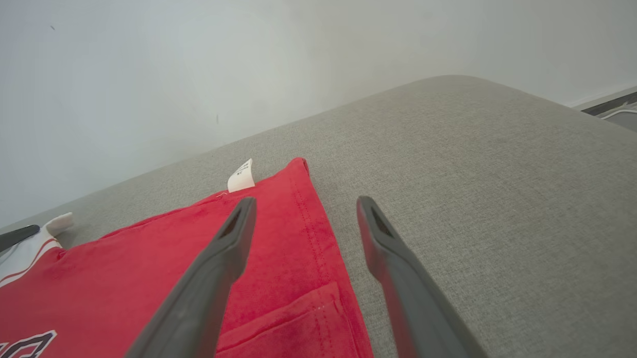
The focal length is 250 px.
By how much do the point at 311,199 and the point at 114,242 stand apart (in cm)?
19.0

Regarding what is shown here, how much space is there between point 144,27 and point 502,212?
55.9 centimetres

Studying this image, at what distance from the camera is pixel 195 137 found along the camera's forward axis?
20.90 inches

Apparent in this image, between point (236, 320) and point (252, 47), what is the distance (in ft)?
1.503

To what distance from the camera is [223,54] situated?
0.457 m

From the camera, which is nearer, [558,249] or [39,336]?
[558,249]

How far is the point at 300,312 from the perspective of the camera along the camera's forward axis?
5.51 inches

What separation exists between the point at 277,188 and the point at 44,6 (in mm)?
519

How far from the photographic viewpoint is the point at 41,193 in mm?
524

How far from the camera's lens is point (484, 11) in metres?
0.498

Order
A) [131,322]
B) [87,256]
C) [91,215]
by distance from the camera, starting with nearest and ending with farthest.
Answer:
[131,322] → [87,256] → [91,215]

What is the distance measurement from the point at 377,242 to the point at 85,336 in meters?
0.220

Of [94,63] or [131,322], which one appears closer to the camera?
[131,322]

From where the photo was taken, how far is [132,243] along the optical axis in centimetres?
22.3

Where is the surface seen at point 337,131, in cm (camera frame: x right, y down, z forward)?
(2.4, -5.9, 31.2)

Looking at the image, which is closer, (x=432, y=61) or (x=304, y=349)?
(x=304, y=349)

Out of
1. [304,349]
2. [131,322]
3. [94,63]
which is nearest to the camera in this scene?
[304,349]

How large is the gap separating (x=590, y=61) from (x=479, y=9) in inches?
15.46

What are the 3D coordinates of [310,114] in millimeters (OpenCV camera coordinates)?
(-18, -143, 554)

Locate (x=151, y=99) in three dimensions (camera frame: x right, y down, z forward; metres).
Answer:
(-0.321, -0.154, 0.474)

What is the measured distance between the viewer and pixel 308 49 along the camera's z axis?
1.575 feet

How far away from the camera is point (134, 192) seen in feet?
1.065

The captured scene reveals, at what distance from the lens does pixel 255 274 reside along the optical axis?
170 mm
